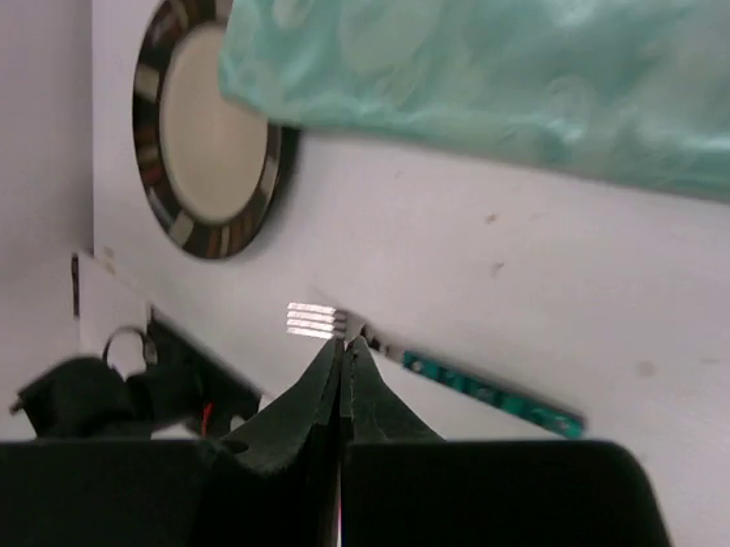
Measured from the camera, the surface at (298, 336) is 16 in away.
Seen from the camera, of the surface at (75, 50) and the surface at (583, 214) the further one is the surface at (75, 50).
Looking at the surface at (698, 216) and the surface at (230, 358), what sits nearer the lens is the surface at (698, 216).
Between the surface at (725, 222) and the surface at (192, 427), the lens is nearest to the surface at (725, 222).
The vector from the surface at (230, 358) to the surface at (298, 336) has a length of 4 in.
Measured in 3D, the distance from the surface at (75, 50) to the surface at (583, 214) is 24 in.
